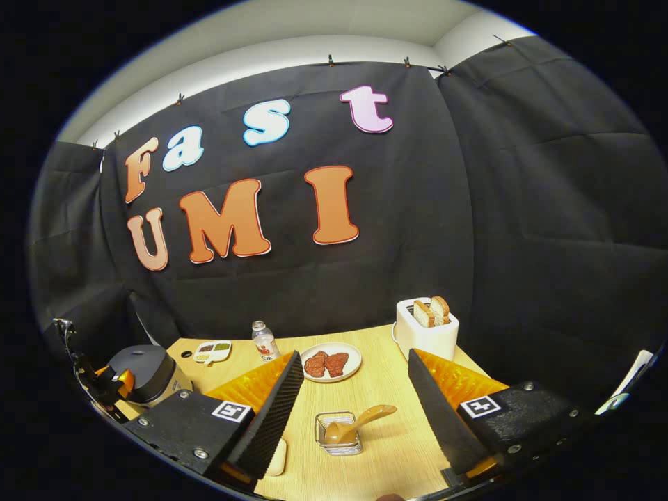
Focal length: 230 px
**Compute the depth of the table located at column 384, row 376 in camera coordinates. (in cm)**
49.2 cm

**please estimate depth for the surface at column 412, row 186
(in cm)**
77.3 cm

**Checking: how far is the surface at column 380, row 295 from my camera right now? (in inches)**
33.0 in

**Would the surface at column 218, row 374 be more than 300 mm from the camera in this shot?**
yes

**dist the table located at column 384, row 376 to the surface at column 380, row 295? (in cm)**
39.2 cm

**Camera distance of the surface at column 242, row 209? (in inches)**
30.2 in

